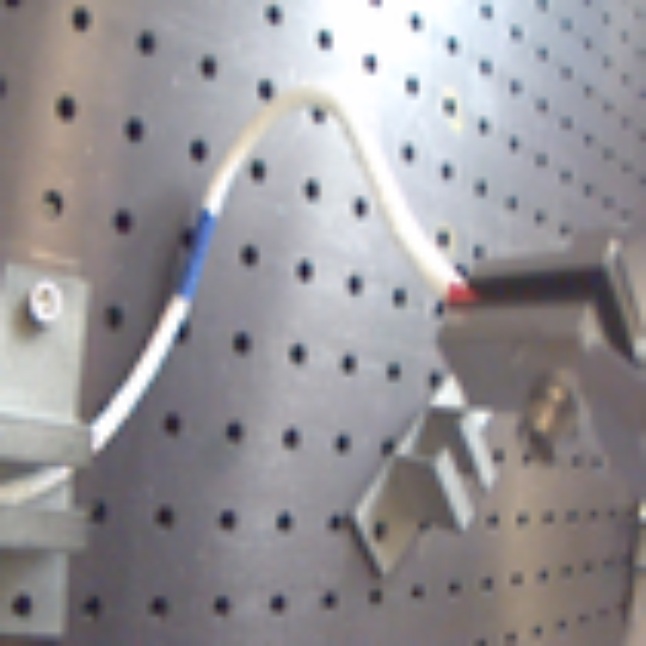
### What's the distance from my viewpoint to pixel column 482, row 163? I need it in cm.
About 31.8cm from the camera.

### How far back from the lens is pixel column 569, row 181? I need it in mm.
365mm or so.

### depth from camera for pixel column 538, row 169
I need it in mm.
Somewhere near 346mm.

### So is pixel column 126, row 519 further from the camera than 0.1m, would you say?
yes

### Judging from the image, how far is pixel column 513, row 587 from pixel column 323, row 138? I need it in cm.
It comes to 20.8cm.

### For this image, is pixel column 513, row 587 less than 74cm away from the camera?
yes

